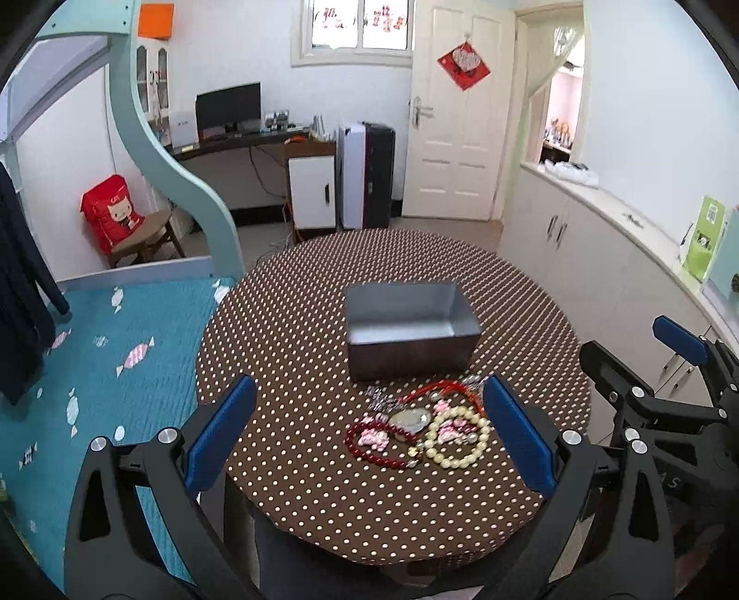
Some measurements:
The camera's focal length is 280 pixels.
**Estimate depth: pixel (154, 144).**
Maybe 55.2 cm.

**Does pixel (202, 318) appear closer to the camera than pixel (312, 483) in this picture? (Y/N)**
N

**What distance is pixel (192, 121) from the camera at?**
153.8 cm.

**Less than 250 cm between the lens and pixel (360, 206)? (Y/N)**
Y

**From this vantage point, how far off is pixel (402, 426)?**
It's roughly 26.3 cm from the lens.

